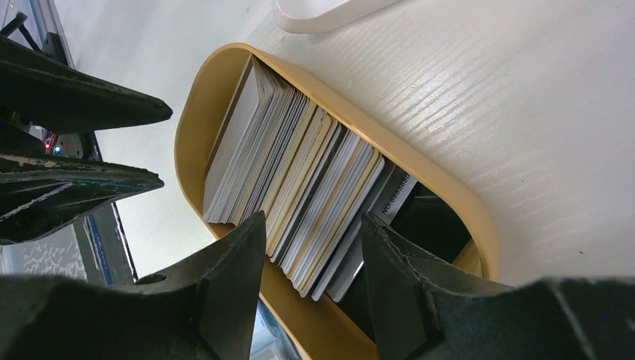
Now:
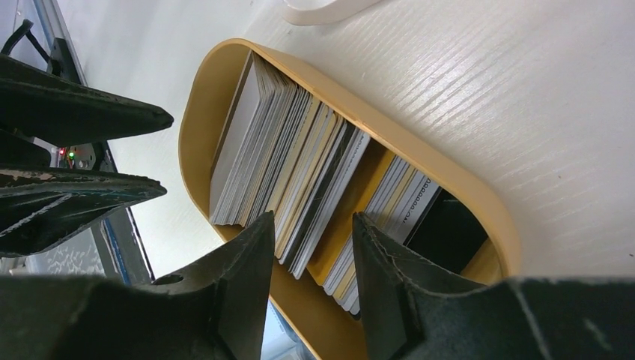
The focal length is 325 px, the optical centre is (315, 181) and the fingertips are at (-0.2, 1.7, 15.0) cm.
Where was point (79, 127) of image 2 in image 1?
[81, 115]
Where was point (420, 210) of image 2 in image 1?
[396, 208]
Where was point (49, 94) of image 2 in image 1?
[56, 81]
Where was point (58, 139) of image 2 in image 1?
[58, 126]
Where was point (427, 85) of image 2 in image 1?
[408, 94]
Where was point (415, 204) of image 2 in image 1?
[391, 202]
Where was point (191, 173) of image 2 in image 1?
[185, 171]
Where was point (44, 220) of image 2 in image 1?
[39, 209]
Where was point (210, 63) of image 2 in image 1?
[211, 64]
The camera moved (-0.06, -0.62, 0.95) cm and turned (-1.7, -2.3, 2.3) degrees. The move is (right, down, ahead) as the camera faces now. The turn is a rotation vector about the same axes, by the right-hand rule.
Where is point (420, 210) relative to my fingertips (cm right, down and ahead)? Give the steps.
Same point in image 1: (396, 208)
Lens distortion: small
With the camera's turn undone = (396, 208) rotated by (1.7, 2.3, -2.3) degrees = (411, 195)
Disparity in y = 195 − 210 = -15 px
Pixels from centre = 195 − 181 = 14 px
Depth = (focal length × move down − pixels from centre × move ahead) / disparity = (325 × (-0.62) − 14 × 0.95) / (-15) = (-201.5 − 13.3) / (-15) = -214.8 / (-15) = 14.3 cm
Right of the camera = (x − centre x) × depth / focal length = (420 − 315) × 14.3 / 325 = 4.6 cm
Down from the camera = (y − centre y) × depth / focal length = (210 − 181) × 14.3 / 325 = 1.3 cm
From the fingertips = (right, down, depth) − fingertips = (4.6, 1.3, 14.3) − (-0.2, 1.7, 15.0) = (4.8, -0.4, -0.7) cm
Between the fingers? maybe
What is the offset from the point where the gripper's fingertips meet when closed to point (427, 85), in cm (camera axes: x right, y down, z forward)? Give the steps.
Same point in image 1: (408, 94)
Lens distortion: small
With the camera's turn undone = (408, 94) rotated by (1.7, 2.3, -2.3) degrees = (419, 78)
Disparity in x = 419 − 427 = -8 px, too small to triangulate
Depth ≈ 15.0 cm
Right of the camera = (x − centre x) × depth / focal length = (427 − 315) × 15.0 / 325 = 5.2 cm
Down from the camera = (y − centre y) × depth / focal length = (85 − 181) × 15.0 / 325 = -4.4 cm
From the fingertips = (right, down, depth) − fingertips = (5.2, -4.4, 15.0) − (-0.2, 1.7, 15.0) = (5.4, -6.1, 0.0) cm
Between the fingers? no
